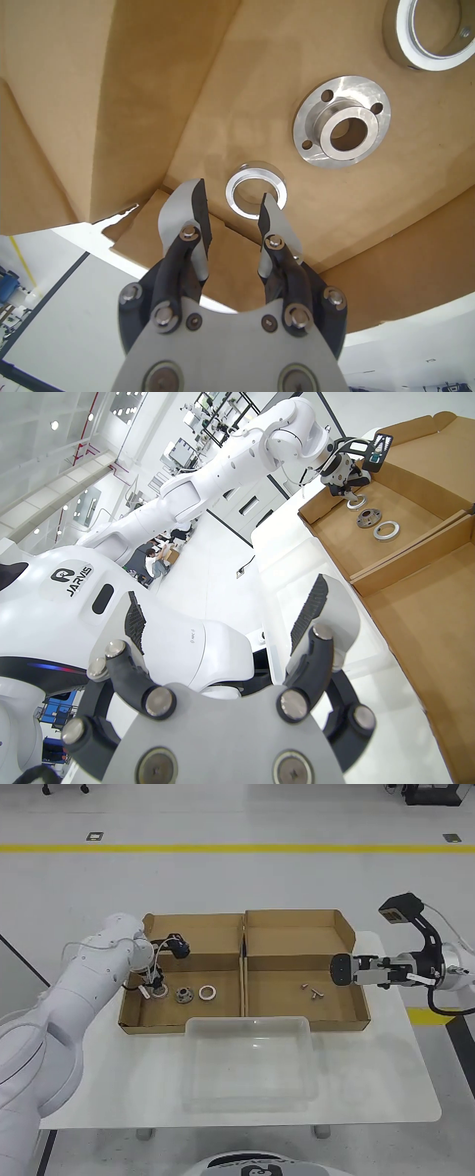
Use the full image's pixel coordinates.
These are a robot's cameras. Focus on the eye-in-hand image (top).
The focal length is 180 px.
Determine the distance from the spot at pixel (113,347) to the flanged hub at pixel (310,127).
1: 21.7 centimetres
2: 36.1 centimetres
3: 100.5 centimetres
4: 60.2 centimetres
4
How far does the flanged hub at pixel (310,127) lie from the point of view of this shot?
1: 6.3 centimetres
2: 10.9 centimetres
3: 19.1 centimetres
2
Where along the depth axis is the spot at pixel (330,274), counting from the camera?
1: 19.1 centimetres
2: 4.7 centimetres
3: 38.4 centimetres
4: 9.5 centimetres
1
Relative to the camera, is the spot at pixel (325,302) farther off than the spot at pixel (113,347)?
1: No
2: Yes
1
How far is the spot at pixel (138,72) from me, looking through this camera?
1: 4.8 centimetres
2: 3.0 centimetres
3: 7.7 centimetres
3
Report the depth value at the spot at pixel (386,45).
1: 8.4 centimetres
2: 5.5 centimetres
1
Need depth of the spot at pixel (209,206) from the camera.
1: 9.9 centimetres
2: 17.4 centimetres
2
